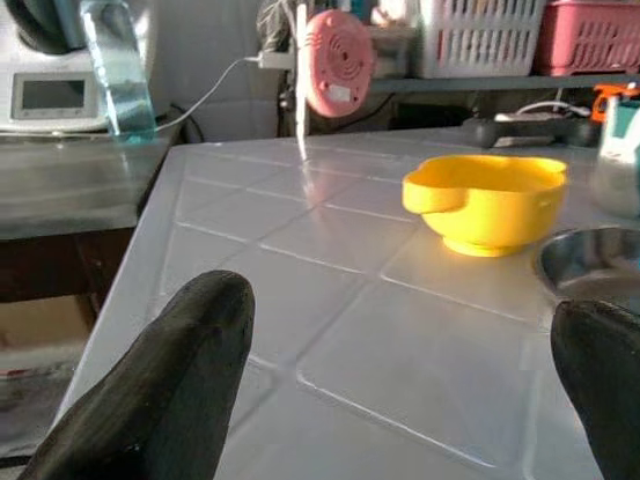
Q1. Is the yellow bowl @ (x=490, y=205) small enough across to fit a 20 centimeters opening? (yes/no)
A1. yes

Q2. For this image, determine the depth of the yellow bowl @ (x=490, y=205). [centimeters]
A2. 30.3

